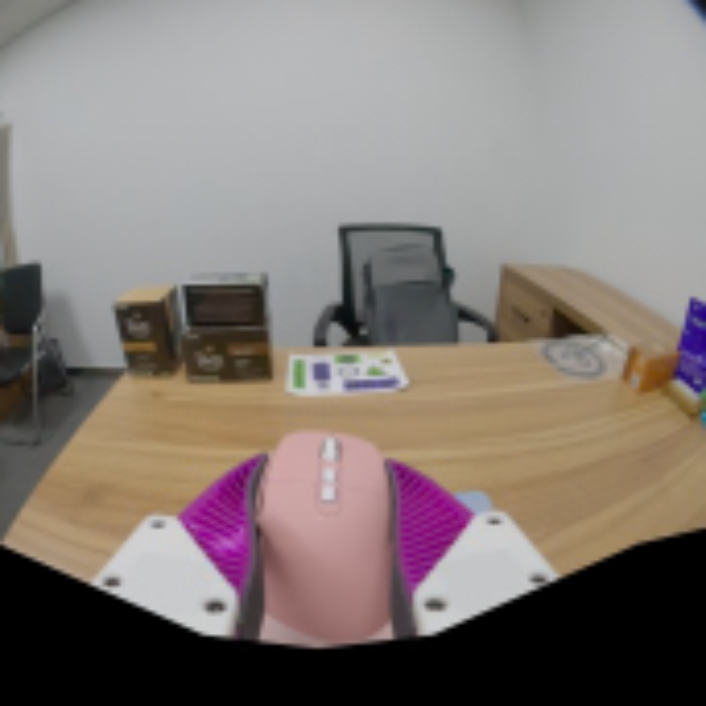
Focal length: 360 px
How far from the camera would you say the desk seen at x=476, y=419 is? That's 0.52 metres.
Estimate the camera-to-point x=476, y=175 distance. Depth: 1.65 metres.
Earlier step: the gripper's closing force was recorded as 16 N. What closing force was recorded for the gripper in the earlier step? 16 N
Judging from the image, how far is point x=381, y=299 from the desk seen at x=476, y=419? That's roughly 0.79 metres.
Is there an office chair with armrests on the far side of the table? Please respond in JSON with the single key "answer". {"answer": "yes"}
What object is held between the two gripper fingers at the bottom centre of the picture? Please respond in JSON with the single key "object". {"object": "computer mouse"}
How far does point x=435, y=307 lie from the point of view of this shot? 1.27 metres or so.
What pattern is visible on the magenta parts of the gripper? The magenta parts have a pattern of parallel ridges.
